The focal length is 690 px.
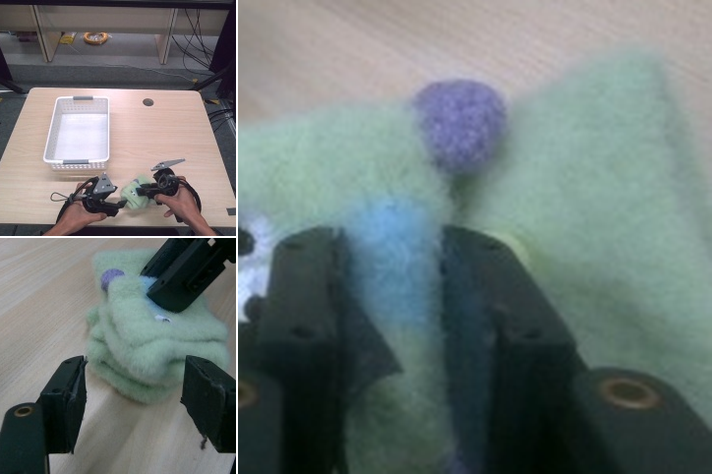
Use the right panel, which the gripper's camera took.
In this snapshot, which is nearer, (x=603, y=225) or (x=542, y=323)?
(x=542, y=323)

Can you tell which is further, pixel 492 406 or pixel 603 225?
pixel 603 225

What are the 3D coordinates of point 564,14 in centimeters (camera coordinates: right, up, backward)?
(1.9, 5.0, -16.1)

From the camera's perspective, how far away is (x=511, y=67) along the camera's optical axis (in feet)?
0.524

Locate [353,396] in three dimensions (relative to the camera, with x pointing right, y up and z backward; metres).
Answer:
(-0.016, -0.021, -0.089)

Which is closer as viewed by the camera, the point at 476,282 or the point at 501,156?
the point at 476,282

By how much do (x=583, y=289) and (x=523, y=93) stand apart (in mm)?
60

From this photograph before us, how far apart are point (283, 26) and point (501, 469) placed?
13.9 cm

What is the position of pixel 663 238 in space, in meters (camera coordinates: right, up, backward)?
(0.031, 0.000, -0.129)

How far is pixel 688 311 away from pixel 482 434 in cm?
4.7

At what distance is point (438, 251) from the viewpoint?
0.341 feet

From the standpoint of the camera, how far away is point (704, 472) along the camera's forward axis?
63 mm

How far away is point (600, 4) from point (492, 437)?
113mm

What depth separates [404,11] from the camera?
0.561 ft

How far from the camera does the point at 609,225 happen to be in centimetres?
12.2

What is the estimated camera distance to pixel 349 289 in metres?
0.097

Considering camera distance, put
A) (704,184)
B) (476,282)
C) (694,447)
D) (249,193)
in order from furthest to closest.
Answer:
(704,184) > (249,193) > (476,282) > (694,447)

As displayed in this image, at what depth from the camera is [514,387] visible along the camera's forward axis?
7.8 cm

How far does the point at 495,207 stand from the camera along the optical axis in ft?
0.398

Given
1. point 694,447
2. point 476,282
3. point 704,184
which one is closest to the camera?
point 694,447

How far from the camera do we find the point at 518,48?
0.161 meters

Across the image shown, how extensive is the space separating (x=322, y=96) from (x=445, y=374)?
9.8 centimetres
